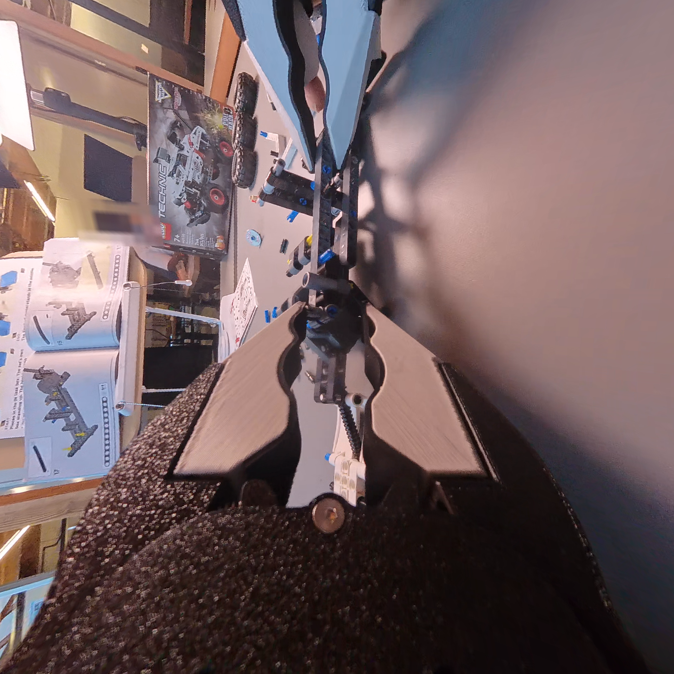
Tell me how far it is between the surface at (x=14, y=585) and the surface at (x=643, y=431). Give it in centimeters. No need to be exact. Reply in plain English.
Between the surface at (x=14, y=585) and the surface at (x=643, y=431), the distance is 457cm.
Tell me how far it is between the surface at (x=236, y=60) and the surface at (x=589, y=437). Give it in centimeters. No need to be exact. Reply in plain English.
Between the surface at (x=236, y=60) and the surface at (x=589, y=437), the distance is 80cm.
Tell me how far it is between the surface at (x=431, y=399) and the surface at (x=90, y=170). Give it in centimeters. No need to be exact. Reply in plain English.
Between the surface at (x=431, y=399) and the surface at (x=90, y=170), the distance is 217cm.
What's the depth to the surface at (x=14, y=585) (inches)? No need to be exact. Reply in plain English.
Seen from the camera, the surface at (x=14, y=585) lies at a depth of 103in.
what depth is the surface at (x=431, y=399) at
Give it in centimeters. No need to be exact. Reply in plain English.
The surface at (x=431, y=399) appears at a camera distance of 8cm.
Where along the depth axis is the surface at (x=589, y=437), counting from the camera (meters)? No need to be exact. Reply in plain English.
The surface at (x=589, y=437) lies at roughly 0.09m from the camera.
